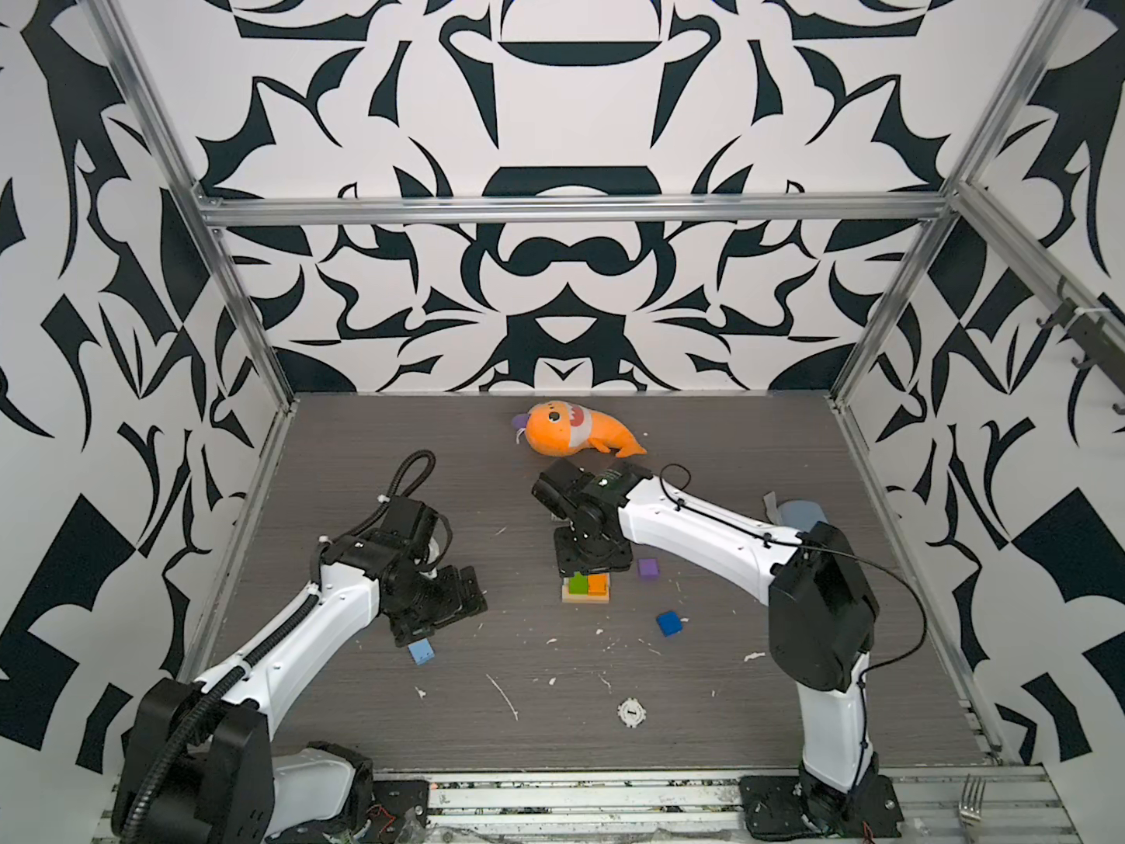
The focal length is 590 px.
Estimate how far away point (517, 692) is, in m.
0.851
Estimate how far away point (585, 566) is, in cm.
79.9
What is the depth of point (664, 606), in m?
0.953
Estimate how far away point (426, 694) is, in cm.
85.2
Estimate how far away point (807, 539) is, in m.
0.528
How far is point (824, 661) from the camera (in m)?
0.502
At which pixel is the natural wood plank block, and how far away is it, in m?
(568, 597), 0.935 m
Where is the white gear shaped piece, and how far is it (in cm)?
(632, 713), 83.1 cm
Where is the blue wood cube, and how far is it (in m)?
(670, 623), 0.920 m
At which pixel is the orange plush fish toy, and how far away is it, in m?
(559, 435), 1.065 m
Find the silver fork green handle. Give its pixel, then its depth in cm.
(970, 809), 74.9 cm
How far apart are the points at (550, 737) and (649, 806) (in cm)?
15.2
